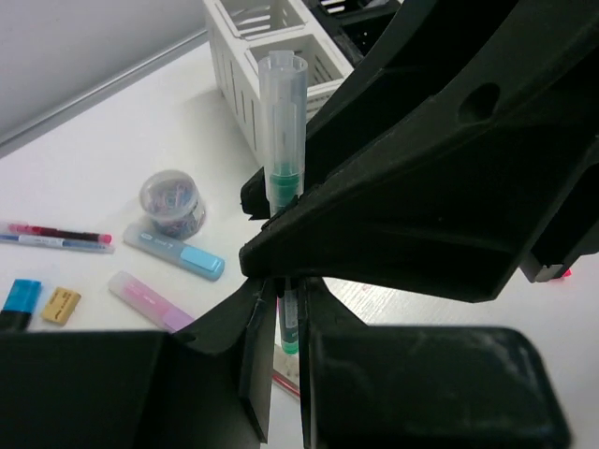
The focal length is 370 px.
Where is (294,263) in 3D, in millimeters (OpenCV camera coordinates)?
(-2, 11, 113)

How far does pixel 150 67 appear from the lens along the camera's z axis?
1.840 feet

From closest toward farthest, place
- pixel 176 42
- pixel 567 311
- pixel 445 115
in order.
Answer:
pixel 445 115, pixel 567 311, pixel 176 42

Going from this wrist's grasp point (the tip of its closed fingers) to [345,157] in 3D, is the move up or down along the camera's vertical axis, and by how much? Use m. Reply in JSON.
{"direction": "up", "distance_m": 0.040}

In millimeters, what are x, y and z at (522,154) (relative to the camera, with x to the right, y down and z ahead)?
(48, -16, 79)

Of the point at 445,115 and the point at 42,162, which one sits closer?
the point at 445,115

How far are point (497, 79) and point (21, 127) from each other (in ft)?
2.04

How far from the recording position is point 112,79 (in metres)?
0.55

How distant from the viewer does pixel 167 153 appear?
0.47m

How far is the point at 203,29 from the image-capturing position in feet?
2.02

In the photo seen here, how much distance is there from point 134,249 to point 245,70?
225mm

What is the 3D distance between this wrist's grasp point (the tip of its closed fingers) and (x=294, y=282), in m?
0.02

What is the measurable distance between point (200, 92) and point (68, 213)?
240mm

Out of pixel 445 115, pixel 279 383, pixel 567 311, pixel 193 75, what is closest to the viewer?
pixel 445 115

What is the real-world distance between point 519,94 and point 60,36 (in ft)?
1.96

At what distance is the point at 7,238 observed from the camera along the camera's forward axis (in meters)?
0.40

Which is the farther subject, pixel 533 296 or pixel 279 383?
pixel 533 296

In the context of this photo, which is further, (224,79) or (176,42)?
(176,42)

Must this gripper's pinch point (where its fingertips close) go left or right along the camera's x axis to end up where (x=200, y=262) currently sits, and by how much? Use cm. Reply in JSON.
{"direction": "left", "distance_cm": 10.0}

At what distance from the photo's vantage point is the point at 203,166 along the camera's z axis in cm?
45.8

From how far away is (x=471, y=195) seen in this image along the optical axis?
89 millimetres

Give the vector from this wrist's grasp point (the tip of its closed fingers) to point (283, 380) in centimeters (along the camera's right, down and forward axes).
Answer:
(-1.2, 12.6, 19.3)

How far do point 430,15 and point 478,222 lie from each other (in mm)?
56

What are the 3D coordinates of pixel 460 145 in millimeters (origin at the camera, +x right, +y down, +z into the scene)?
(34, -18, 78)

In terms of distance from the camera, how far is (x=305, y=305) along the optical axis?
9.8 cm

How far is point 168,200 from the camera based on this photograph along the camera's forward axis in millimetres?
386

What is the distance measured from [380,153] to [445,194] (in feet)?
0.06
